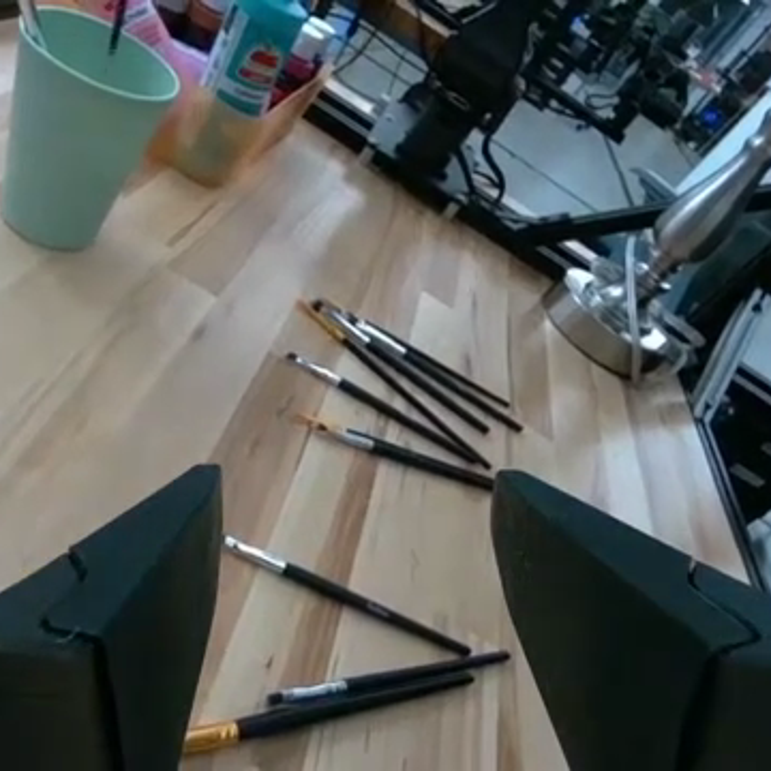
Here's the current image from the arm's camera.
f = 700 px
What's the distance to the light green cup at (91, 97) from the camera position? 12.8 in
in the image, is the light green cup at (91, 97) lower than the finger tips no
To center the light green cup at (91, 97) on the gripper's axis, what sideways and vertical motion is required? left by 4.3 in / up by 2.9 in
